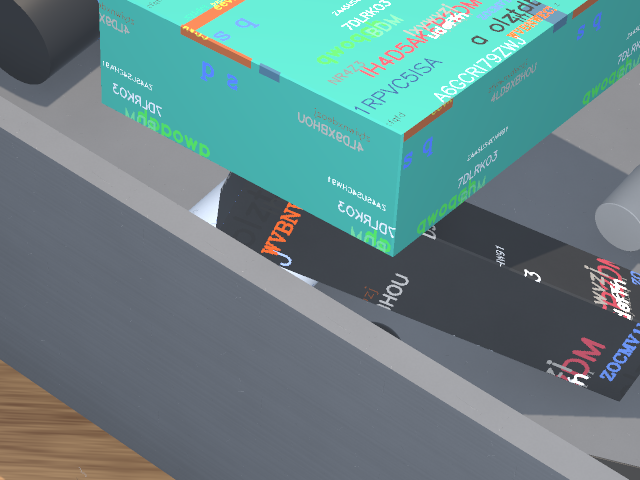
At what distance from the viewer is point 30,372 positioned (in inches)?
35.97

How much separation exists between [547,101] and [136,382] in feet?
0.698

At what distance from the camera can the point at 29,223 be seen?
824 mm

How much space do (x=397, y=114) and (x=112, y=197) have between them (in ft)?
0.376

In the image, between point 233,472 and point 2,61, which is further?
point 2,61

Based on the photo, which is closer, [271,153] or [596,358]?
[271,153]

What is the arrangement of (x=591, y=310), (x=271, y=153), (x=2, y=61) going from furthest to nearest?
(x=2, y=61)
(x=591, y=310)
(x=271, y=153)

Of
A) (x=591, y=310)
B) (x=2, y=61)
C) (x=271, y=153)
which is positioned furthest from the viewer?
(x=2, y=61)

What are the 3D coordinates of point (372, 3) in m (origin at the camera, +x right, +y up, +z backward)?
(0.022, 0.098, -0.821)

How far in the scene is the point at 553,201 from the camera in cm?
99.4

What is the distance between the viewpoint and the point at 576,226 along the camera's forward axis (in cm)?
98.3

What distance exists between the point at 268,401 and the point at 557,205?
0.865 ft

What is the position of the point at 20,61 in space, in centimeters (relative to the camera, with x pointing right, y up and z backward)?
(-15.7, 9.3, -103.4)

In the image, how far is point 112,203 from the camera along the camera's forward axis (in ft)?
2.520

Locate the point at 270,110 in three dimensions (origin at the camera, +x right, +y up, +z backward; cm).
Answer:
(-2.0, 5.2, -79.1)

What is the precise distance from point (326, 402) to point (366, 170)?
92mm

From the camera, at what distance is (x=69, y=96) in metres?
1.040

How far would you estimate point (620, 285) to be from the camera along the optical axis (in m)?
0.890

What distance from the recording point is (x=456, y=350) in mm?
930

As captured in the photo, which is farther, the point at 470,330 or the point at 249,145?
the point at 470,330

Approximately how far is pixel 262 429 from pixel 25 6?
307 mm

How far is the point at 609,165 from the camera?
1.011 m

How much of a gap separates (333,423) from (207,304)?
0.220 ft
